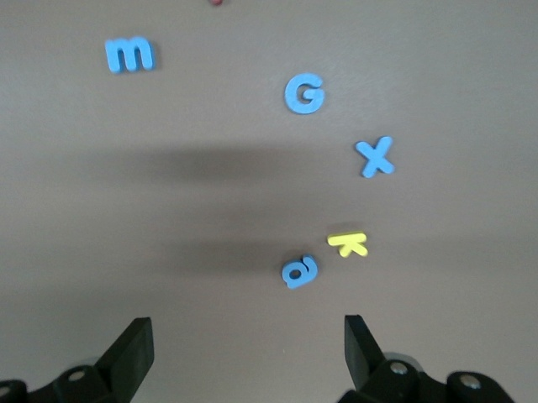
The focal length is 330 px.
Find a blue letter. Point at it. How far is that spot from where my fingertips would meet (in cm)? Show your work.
Where the fingertips would meet: pixel (249, 321), depth ≈ 16.4 cm
Blue letter: pixel (313, 94), depth ≈ 26.3 cm
Forward = object depth - fingertip depth = 26.3 - 16.4 = 9.9 cm
Right of the fingertips ≈ 4.5 cm
Down from the fingertips ≈ -14.8 cm
Total distance = √(forward² + right² + down²) = √(9.9² + 4.5² + (-14.8)²) = 18.4 cm
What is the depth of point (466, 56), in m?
0.259
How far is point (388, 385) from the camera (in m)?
0.096
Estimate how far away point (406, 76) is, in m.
0.264
